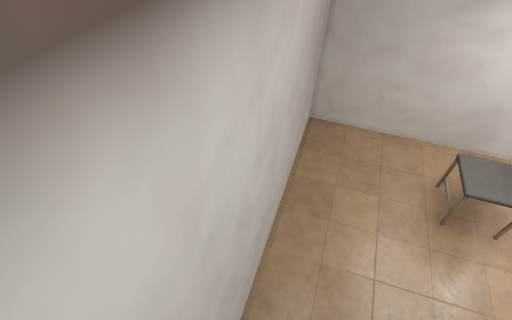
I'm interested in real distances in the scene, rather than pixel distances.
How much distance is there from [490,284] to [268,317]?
186.7 centimetres

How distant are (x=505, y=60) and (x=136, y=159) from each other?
3.51 meters

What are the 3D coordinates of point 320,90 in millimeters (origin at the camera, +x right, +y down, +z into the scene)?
(789, -850, 3555)

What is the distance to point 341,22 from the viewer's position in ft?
9.65

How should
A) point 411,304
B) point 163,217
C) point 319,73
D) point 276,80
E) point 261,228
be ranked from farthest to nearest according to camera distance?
point 319,73 → point 411,304 → point 261,228 → point 276,80 → point 163,217

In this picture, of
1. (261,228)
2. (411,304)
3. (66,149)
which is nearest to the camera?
(66,149)

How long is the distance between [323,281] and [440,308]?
0.91 metres

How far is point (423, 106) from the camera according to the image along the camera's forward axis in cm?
327.7

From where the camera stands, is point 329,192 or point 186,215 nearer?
point 186,215

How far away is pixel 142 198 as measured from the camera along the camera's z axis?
498 millimetres

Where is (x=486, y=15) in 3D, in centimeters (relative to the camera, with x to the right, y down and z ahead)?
(200.3, -125.6, 252.7)

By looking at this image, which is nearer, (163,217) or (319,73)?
(163,217)

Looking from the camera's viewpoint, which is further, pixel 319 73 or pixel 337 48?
pixel 319 73

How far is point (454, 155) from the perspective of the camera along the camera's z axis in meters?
3.43

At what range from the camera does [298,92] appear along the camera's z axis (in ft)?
7.14

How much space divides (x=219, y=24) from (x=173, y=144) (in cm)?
27.7

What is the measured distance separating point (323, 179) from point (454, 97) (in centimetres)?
164.0

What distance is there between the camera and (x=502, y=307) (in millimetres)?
2290

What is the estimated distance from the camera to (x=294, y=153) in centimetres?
314.0

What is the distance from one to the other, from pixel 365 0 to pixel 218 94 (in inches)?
105.73

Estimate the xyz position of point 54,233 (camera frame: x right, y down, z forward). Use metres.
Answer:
(-0.234, 0.085, 0.338)

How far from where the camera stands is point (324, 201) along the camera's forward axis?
2.95m

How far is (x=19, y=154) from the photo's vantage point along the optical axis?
276 mm
